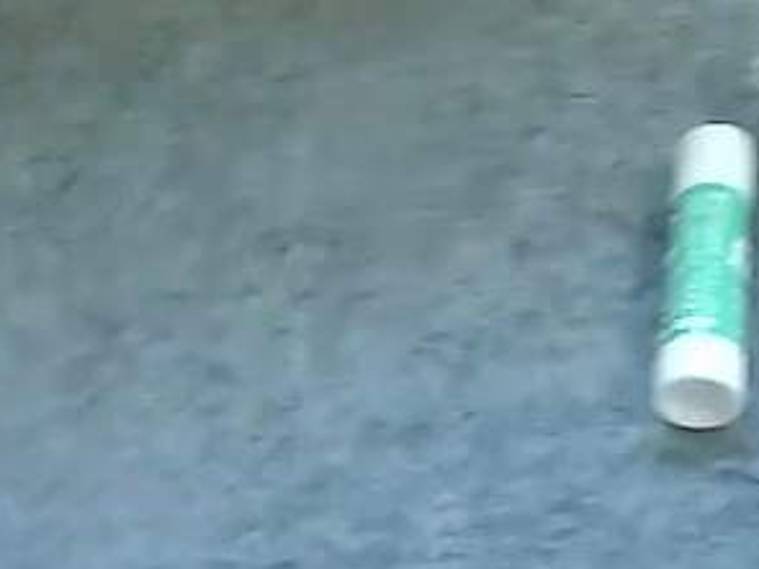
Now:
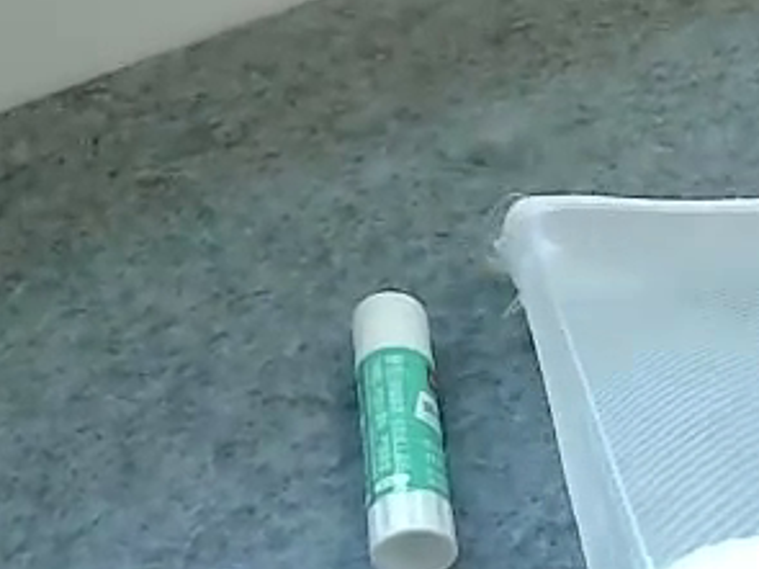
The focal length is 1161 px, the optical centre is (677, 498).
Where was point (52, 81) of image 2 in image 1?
out of view
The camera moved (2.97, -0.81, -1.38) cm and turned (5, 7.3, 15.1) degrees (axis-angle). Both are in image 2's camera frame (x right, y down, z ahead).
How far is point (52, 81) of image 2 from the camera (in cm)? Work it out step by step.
Match in image 1: out of view, so can't triangulate
Estimated depth: about 42.5 cm
